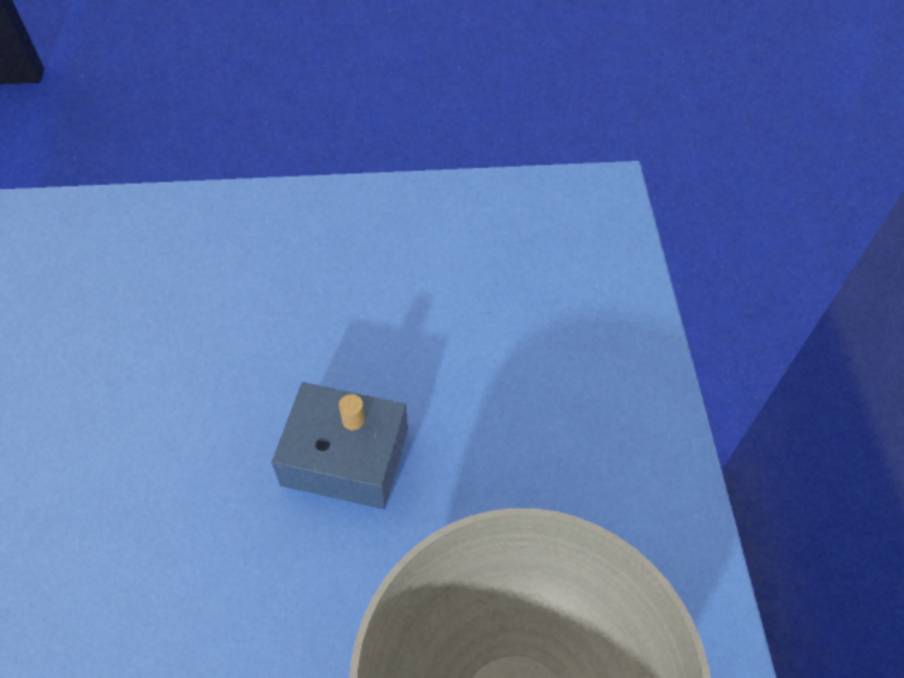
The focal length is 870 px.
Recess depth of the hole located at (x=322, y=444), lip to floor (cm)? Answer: 0.8 cm
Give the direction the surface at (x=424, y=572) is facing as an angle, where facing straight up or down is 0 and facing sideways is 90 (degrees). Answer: 77°
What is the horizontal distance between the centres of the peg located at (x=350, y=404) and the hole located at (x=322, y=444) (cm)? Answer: 2.5 cm
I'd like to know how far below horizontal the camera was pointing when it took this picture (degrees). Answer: 57°
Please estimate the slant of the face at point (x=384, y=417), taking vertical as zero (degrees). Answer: 90°
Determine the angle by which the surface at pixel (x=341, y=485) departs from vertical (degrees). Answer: 1°
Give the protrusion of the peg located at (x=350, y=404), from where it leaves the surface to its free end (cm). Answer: 2.0 cm
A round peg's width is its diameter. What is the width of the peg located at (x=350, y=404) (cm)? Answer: 1.4 cm
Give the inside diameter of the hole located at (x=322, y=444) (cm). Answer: 1.0 cm
